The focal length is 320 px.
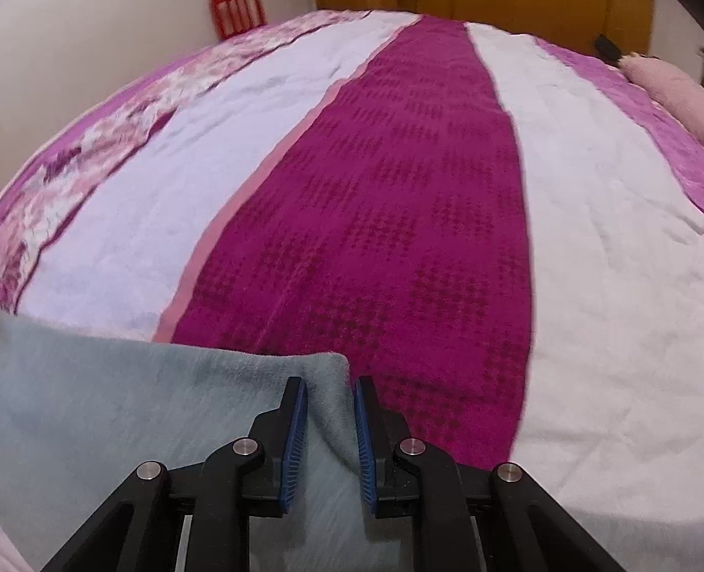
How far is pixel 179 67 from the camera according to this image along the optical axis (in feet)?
1.74

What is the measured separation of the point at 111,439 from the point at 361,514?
0.11 m

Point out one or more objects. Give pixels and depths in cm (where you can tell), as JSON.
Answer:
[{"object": "pants", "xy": [101, 413], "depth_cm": 10.6}, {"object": "pink blanket", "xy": [685, 92]}]

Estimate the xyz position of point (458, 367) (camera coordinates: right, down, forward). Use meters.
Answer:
(0.045, 0.034, 0.125)

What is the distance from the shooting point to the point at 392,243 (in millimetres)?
165

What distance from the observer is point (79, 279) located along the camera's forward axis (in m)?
0.17

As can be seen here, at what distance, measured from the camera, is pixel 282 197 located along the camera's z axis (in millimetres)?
194

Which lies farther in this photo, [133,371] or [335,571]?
[133,371]

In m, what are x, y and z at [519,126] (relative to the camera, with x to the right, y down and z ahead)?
(0.162, -0.155, 0.248)

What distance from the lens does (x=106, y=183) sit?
0.809ft

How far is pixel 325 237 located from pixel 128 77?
76.21 inches

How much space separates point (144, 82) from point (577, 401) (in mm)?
892

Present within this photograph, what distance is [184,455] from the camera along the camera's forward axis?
0.10m

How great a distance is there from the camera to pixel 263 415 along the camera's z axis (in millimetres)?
86

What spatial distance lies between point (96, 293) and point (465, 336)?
0.740ft

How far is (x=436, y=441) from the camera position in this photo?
0.358 feet

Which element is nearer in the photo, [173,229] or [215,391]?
[215,391]

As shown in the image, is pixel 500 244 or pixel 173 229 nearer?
pixel 500 244
